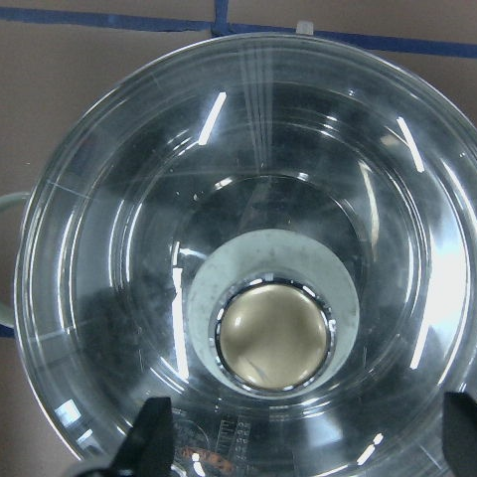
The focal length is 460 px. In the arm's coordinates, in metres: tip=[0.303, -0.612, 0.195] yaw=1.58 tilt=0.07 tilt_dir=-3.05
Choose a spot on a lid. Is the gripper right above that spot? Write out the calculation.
Lid: pixel (273, 240)
Where the gripper would land: (303, 399)
Gap right in the picture ~ -0.009 m
Gap up in the picture ~ 0.056 m
Picture right, in the arm's axes = (cos(yaw), sin(yaw)) = (cos(1.58), sin(1.58)) = (-0.009, 1.000)
Picture up, in the arm's axes = (-sin(yaw), cos(yaw)) = (-1.000, -0.009)
Move = gap right * picture right + gap up * picture up = -0.009 * (-0.009, 1.000) + 0.056 * (-1.000, -0.009) = (-0.056, -0.010) m
New position = tip + move = (0.303, -0.612) + (-0.056, -0.010) = (0.247, -0.622) m
Length of the move = sqrt((-0.056)**2 + (-0.010)**2) = 0.057 m
Lined up (within 0.02 m)? 0.057 >= 0.02, so no
